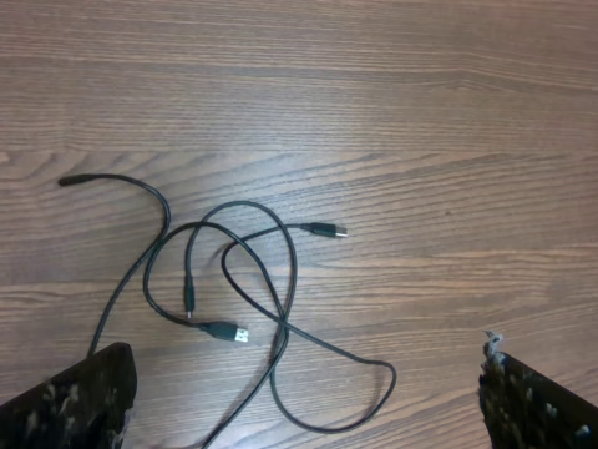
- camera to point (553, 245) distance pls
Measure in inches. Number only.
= 20
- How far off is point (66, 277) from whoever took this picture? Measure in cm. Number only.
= 39
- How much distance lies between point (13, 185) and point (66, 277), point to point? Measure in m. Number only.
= 0.10
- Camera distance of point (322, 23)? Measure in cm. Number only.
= 45
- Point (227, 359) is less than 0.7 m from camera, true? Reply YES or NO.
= YES.
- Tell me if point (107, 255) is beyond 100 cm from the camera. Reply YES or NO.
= NO.
